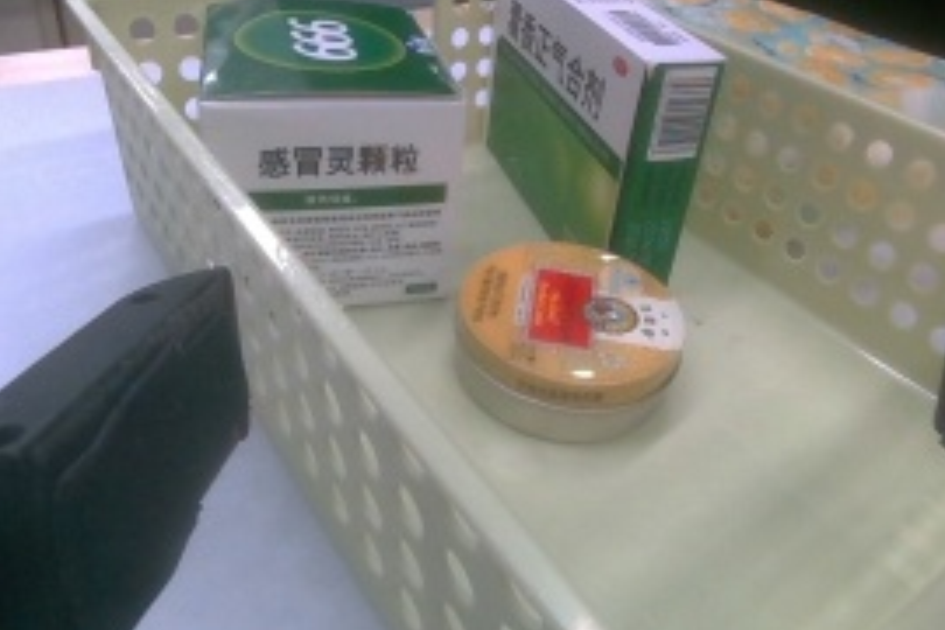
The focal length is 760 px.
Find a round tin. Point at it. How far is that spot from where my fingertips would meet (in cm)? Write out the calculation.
Where the fingertips would meet: pixel (583, 292), depth ≈ 11.2 cm
Round tin: pixel (568, 316), depth ≈ 22.7 cm
Forward = object depth - fingertip depth = 22.7 - 11.2 = 11.5 cm
Right of the fingertips ≈ 0.6 cm
Down from the fingertips ≈ 1.4 cm
Total distance = √(forward² + right² + down²) = √(11.5² + 0.6² + 1.4²) = 11.6 cm
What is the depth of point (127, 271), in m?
0.261
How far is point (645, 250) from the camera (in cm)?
26.4
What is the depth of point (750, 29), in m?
0.608
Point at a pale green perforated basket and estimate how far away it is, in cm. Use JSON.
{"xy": [775, 533], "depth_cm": 20.1}
